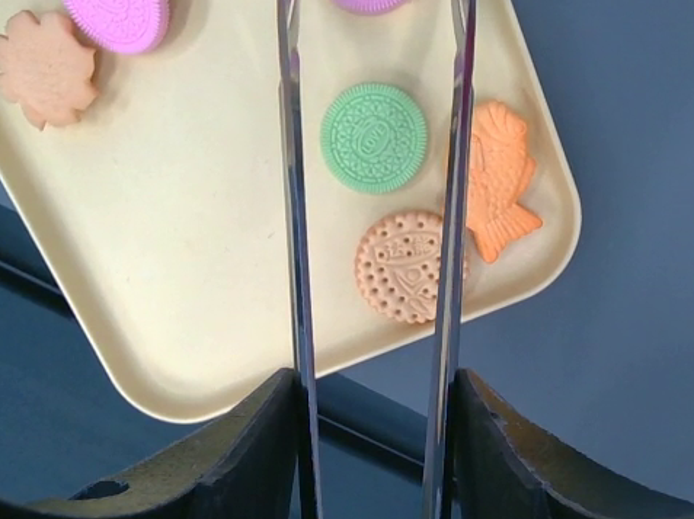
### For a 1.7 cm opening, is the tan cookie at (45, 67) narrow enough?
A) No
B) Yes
A

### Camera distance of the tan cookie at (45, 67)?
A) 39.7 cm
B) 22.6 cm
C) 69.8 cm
B

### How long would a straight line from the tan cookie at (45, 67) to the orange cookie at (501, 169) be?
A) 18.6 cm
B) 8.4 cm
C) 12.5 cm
A

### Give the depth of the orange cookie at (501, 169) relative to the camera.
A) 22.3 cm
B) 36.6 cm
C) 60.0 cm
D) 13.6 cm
A

